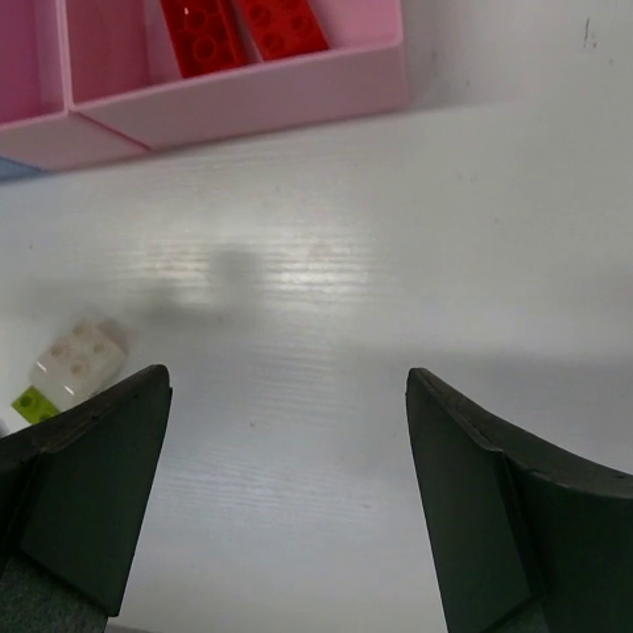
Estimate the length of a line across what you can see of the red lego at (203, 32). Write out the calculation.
True size ≈ 3.4 cm
Edge pixels: (171, 41), (235, 24)
Apparent size = √((235 − 171)² + (41 − 24)²) = 66 px
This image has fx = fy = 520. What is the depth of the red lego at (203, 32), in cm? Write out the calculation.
Depth = focal length × true size / apparent size = 520 × 3.4 / 66 = 26.8 cm
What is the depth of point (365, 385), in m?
0.275
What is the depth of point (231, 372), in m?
0.294
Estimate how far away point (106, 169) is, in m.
0.309
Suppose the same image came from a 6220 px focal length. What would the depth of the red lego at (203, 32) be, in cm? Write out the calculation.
Depth = focal length × true size / apparent size = 6220 × 3.4 / 66 = 320.4 cm
